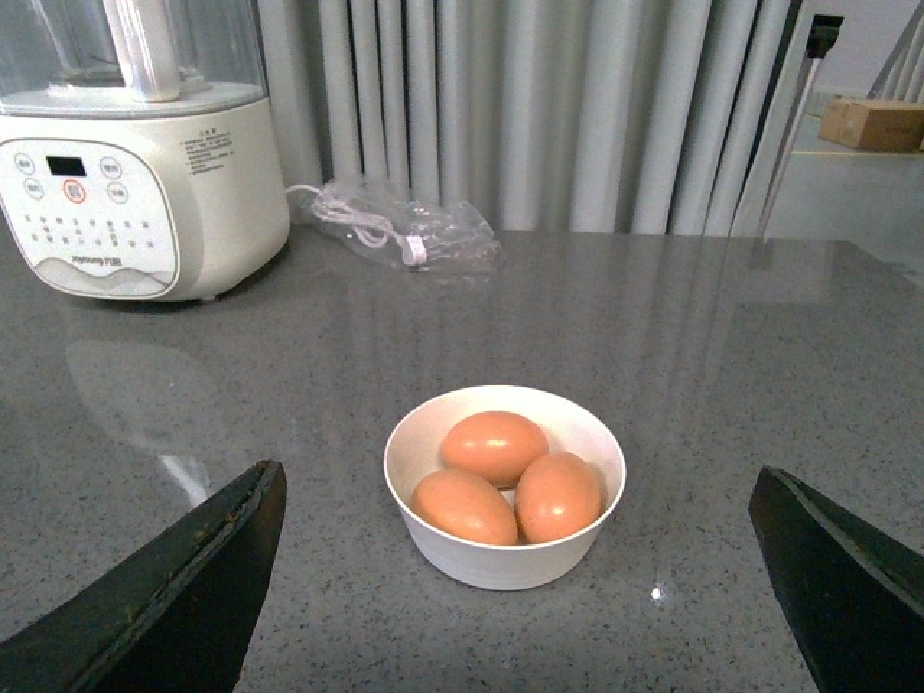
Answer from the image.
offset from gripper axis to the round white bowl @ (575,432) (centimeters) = right 5.3, down 12.6
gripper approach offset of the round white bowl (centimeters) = 17.6
